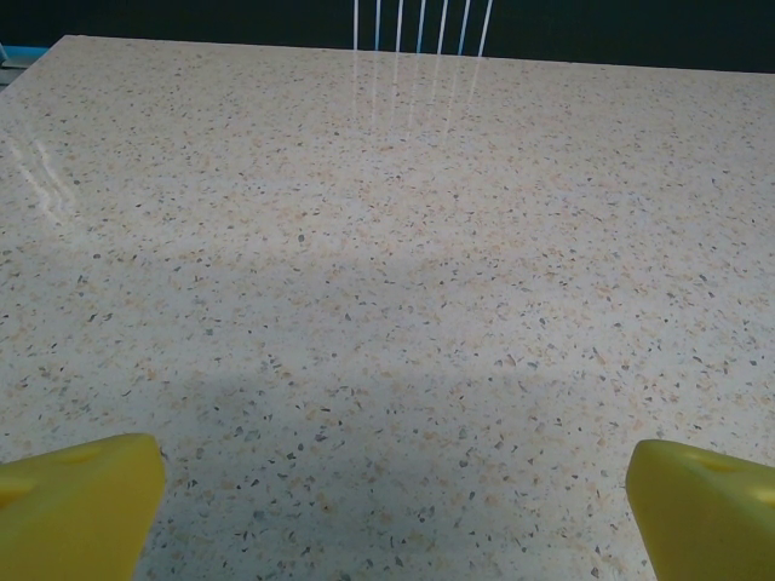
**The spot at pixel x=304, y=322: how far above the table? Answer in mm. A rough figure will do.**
~0 millimetres

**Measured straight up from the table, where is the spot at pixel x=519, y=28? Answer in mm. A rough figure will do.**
~25 millimetres

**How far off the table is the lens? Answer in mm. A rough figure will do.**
~169 millimetres

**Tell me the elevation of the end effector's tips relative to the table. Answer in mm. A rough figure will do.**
~77 millimetres

